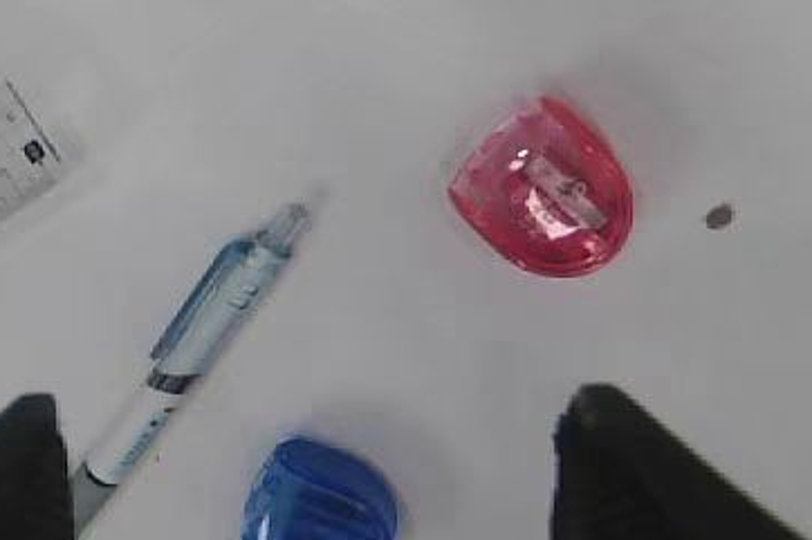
- the pink sharpener near [543, 189] side relative to gripper (left/right): right
- distance from fingertips to the blue pencil sharpener near [319, 518]: 18.0 centimetres
- remaining fingertip advance to the pen near [250, 265]: 15.4 centimetres
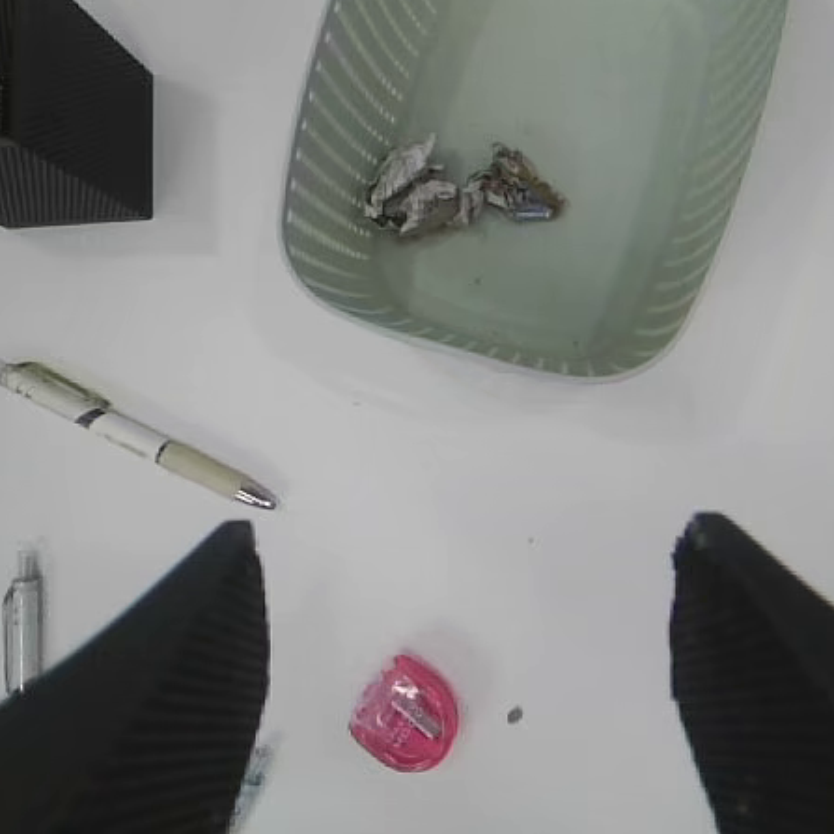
- the pen near [27, 377] side relative to gripper (left/right): left
- distance from fingertips to the basket near [614, 58]: 33.3 centimetres
- remaining fingertip advance to the pen near [27, 377]: 27.3 centimetres
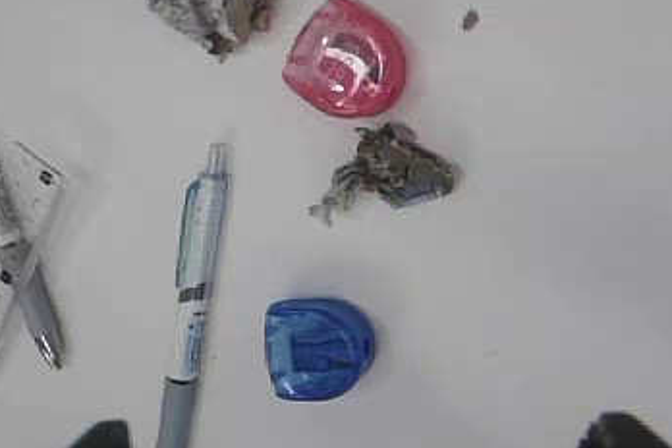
- distance from fingertips to the pink pencil sharpener near [344, 68]: 22.4 centimetres
- remaining fingertip advance to the blue pencil sharpener near [317, 338]: 20.3 centimetres
